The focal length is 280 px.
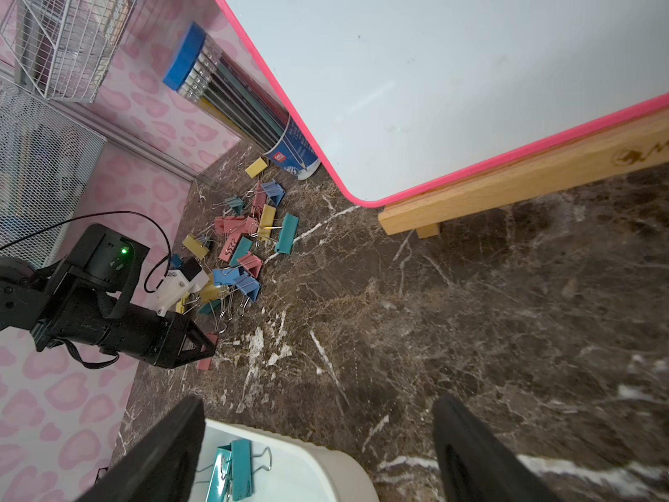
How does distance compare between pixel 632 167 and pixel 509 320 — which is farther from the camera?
pixel 509 320

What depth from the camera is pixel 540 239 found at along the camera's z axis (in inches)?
8.14

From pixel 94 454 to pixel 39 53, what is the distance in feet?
2.604

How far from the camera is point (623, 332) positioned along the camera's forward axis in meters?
0.168

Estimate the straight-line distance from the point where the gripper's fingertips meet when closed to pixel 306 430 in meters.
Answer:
0.218

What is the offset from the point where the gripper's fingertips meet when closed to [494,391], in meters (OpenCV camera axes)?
(0.112, 0.036, 0.100)

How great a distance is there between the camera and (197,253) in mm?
552

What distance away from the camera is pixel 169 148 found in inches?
29.87

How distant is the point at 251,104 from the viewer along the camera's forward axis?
32.5 cm

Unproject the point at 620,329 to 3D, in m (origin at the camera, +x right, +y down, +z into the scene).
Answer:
(0.158, 0.040, 0.169)

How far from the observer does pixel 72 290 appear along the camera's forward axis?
279 millimetres

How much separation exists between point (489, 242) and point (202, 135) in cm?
71.9

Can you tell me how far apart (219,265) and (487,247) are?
44.8 cm

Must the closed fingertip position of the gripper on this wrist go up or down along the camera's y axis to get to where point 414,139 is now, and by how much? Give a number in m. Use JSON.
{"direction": "up", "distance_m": 0.121}

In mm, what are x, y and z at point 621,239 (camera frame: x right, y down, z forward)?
(170, -6, 181)

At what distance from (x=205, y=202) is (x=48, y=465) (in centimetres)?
61.2

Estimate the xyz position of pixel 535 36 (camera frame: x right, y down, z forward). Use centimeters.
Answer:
(9.7, -9.7, 14.4)

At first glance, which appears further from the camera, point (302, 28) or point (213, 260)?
point (213, 260)

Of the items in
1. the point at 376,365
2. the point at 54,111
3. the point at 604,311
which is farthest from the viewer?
the point at 54,111

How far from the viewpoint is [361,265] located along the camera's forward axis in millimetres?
300

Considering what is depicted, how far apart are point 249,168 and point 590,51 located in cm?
48.1

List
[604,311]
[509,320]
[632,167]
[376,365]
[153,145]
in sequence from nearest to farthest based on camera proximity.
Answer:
[632,167] < [604,311] < [509,320] < [376,365] < [153,145]

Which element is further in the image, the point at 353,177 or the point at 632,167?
the point at 353,177

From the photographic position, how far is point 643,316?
0.542 feet

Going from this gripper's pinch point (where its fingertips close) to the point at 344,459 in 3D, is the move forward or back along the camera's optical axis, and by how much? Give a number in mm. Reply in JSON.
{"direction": "forward", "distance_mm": 125}

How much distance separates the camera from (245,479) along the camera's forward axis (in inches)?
11.59

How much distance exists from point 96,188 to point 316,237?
0.673 m
